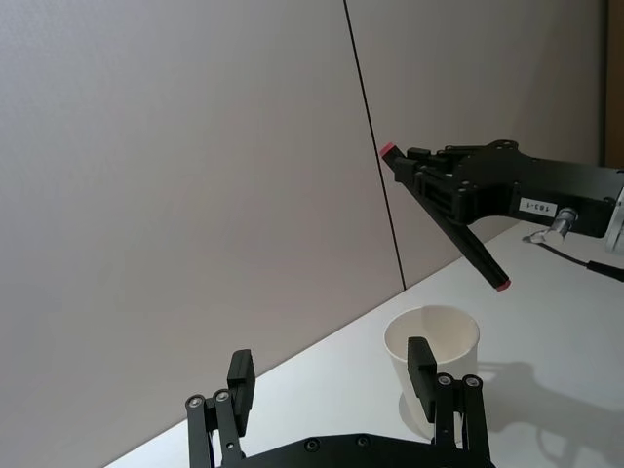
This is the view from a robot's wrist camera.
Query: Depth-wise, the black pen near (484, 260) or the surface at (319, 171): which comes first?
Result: black pen near (484, 260)
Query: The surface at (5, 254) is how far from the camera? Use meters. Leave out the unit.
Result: 0.373
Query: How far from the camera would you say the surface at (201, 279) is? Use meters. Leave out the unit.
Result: 0.470
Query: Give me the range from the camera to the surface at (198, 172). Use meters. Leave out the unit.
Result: 0.446
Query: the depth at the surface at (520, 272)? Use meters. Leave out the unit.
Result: 0.599
